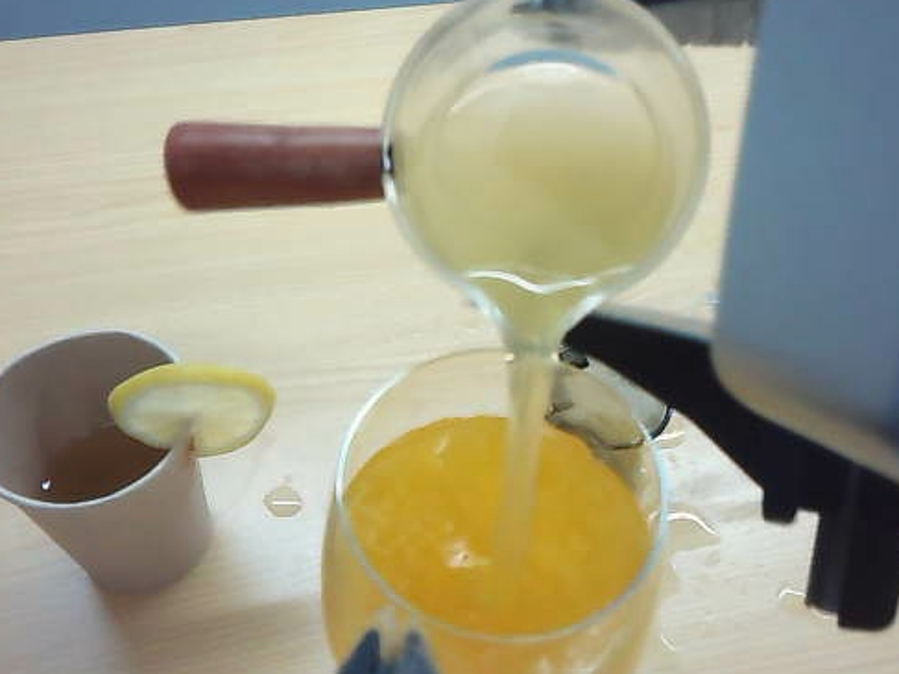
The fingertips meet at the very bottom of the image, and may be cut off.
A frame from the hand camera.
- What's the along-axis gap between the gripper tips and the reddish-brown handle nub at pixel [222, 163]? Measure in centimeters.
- Approx. 9.9 centimeters.
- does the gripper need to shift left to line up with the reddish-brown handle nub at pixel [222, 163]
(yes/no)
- yes
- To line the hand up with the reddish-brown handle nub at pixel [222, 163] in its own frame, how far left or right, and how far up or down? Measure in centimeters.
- It's 4.2 centimeters to the left and 2.7 centimeters up in the gripper's frame.
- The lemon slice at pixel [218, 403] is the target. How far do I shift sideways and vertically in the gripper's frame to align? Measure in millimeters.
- To line the gripper up with the lemon slice at pixel [218, 403] in its own frame, it should move 78 millimeters to the left and 82 millimeters down.
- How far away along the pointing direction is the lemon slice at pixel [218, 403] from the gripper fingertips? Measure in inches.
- That'd be 6.8 inches.
